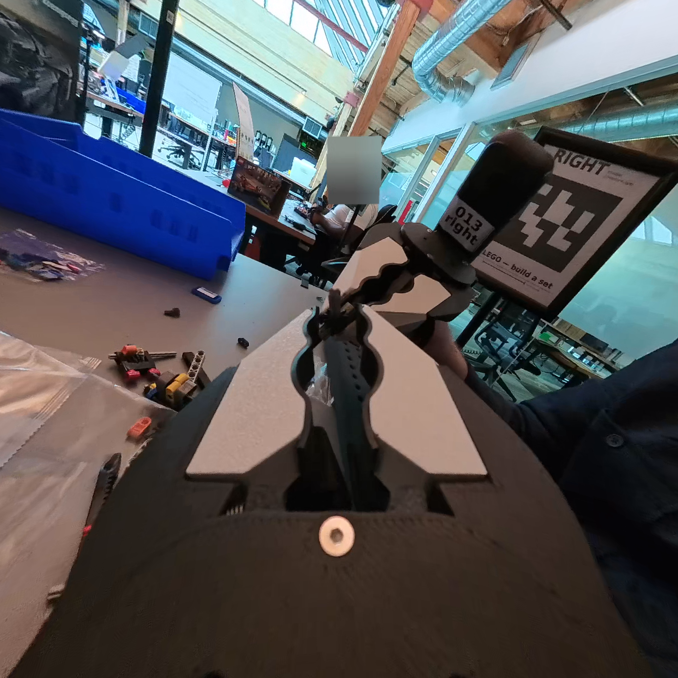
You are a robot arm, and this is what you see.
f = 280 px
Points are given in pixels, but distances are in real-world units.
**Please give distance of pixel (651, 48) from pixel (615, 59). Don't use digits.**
Twenty-six centimetres

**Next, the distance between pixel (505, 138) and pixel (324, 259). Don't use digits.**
One hundred seventy-nine centimetres

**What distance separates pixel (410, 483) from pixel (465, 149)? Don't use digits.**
Four hundred seventy-two centimetres

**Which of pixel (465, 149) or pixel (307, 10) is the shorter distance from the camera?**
Pixel (465, 149)

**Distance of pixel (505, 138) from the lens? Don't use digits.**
Eighteen centimetres

